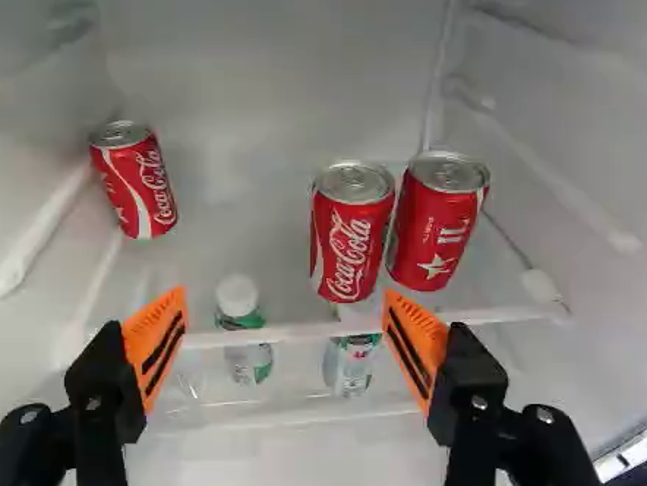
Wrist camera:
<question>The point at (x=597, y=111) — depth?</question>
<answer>0.255 m</answer>
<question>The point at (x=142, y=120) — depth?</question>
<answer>0.393 m</answer>
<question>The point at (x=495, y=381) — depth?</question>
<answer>0.122 m</answer>
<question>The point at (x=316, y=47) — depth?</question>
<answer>0.386 m</answer>
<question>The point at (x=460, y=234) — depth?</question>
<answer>0.267 m</answer>
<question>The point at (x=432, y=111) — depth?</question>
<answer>0.452 m</answer>
